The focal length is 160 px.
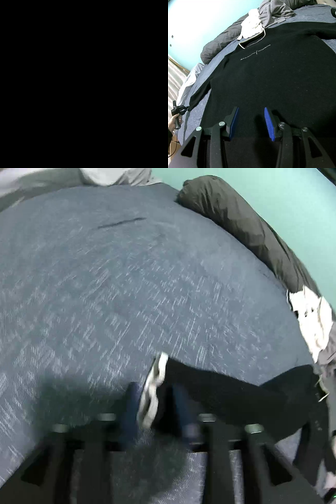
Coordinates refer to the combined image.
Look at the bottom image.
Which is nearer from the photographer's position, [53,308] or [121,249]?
[53,308]

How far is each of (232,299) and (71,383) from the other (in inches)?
10.99

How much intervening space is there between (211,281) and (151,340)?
0.183m

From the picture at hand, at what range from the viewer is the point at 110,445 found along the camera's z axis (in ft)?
0.198

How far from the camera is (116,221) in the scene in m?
0.237

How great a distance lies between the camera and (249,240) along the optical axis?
56.5 centimetres

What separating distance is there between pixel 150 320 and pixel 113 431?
0.113 meters

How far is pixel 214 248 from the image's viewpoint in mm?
384

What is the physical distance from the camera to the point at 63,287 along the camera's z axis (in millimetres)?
128

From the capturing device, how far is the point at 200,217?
52.2cm

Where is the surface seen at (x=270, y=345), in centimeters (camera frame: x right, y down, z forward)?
(21.2, 1.5, 28.0)

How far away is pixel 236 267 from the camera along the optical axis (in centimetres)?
39.3

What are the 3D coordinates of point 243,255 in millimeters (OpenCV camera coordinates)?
(295, -311, 508)

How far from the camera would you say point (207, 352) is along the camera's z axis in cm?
17.8

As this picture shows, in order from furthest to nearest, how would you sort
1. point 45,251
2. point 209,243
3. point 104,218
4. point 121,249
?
point 209,243 > point 104,218 > point 121,249 > point 45,251

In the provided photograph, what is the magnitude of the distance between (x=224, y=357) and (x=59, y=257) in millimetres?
235

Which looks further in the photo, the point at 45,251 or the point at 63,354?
the point at 45,251

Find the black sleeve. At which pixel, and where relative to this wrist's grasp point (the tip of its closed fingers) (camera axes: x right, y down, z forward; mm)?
(232, 390), offset (84, 19, 34)
